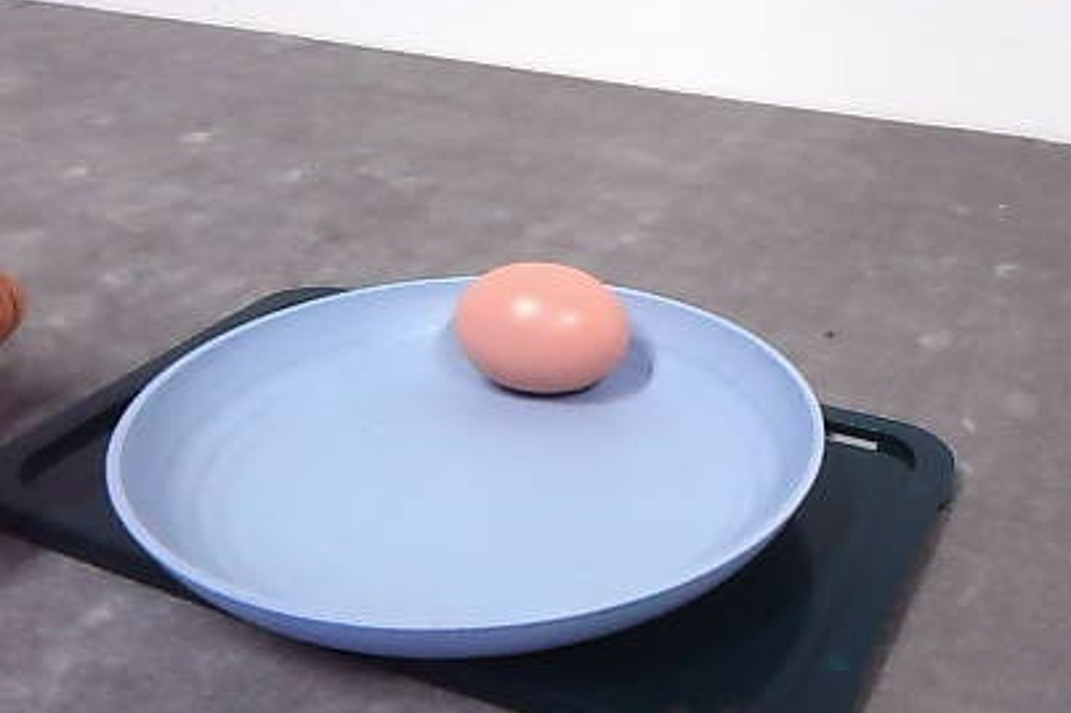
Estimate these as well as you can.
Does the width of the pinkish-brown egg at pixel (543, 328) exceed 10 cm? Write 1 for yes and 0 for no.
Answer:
0
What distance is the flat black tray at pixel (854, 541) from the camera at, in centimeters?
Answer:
I'd estimate 35.2 cm.
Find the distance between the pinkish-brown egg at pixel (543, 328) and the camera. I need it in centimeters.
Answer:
Its depth is about 38.4 cm.
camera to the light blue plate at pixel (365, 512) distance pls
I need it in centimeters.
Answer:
Looks like 34.8 cm.
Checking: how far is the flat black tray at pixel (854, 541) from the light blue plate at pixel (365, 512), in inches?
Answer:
Around 5.6 in, point to point.
